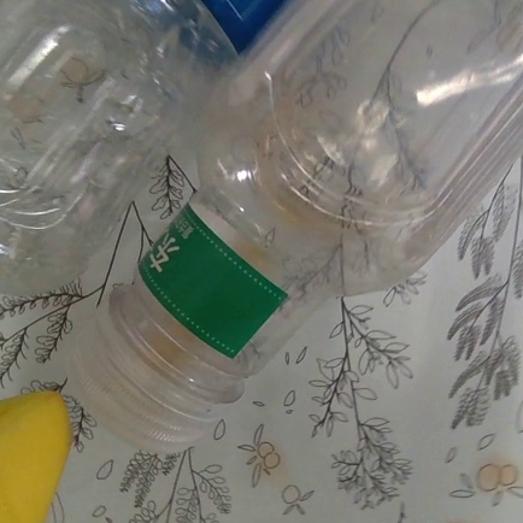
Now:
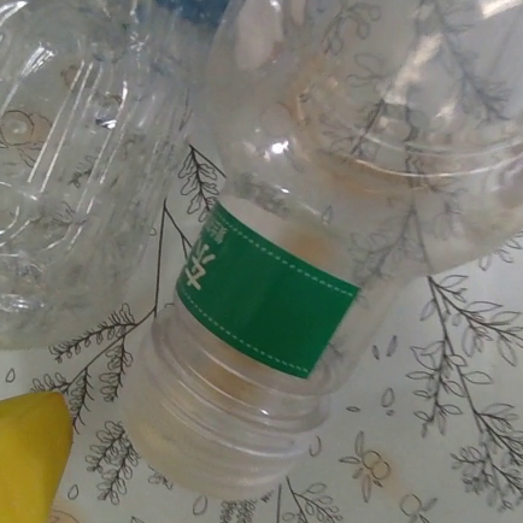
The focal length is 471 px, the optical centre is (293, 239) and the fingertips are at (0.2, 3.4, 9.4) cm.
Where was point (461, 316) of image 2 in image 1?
[362, 340]
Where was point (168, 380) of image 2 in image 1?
[116, 339]
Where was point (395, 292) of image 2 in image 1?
[313, 307]
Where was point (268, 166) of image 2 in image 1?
[231, 186]
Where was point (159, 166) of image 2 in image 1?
[143, 167]
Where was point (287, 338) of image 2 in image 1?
[224, 322]
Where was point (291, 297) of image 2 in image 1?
[233, 291]
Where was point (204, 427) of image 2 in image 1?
[140, 382]
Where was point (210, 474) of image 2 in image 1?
[135, 424]
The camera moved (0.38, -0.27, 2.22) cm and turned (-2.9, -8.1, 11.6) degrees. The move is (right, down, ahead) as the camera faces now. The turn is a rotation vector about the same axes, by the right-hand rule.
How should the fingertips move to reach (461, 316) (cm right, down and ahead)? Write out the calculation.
Same point in image 1: (362, 340)
Lens distortion: small
Without the rotation = (362, 340) rotated by (2.9, 8.1, -11.6) degrees = (448, 295)
Parallax in y = 295 − 316 = -21 px
Pixels from centre = 295 − 239 = 56 px
Depth = (focal length × move down − pixels from centre × move ahead) ÷ parallax = (471 × (-0.27) − 56 × 2.22) ÷ (-21) = (-127.17 − 124.32) ÷ (-21) = -251.49 ÷ (-21) = 12.0 cm
Right of the camera = (x − centre x) × depth ÷ focal length = (461 − 293) × 12.0 ÷ 471 = 4.3 cm
Down from the camera = (y − centre y) × depth ÷ focal length = (316 − 239) × 12.0 ÷ 471 = 2.0 cm
Offset = (right, down, depth) − fingertips = (4.3, 2.0, 12.0) − (0.2, 3.4, 9.4) = (4.1, -1.4, 2.6) cm
If I closed now, would that point be between the fingertips? no
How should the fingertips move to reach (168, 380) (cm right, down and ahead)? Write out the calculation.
Same point in image 1: (116, 339)
Lens distortion: small
Without the rotation = (116, 339) rotated by (2.9, 8.1, -11.6) degrees = (209, 336)
Parallax in y = 336 − 380 = -44 px
Pixels from centre = 336 − 239 = 97 px
Depth = (focal length × move down − pixels from centre × move ahead) ÷ parallax = (471 × (-0.27) − 97 × 2.22) ÷ (-44) = (-127.17 − 215.34) ÷ (-44) = -342.51 ÷ (-44) = 7.8 cm
Right of the camera = (x − centre x) × depth ÷ focal length = (168 − 293) × 7.8 ÷ 471 = -2.1 cm
Down from the camera = (y − centre y) × depth ÷ focal length = (380 − 239) × 7.8 ÷ 471 = 2.3 cm
Offset = (right, down, depth) − fingertips = (-2.1, 2.3, 7.8) − (0.2, 3.4, 9.4) = (-2.3, -1.1, -1.6) cm
If I closed now, would that point be between the fingertips? maybe
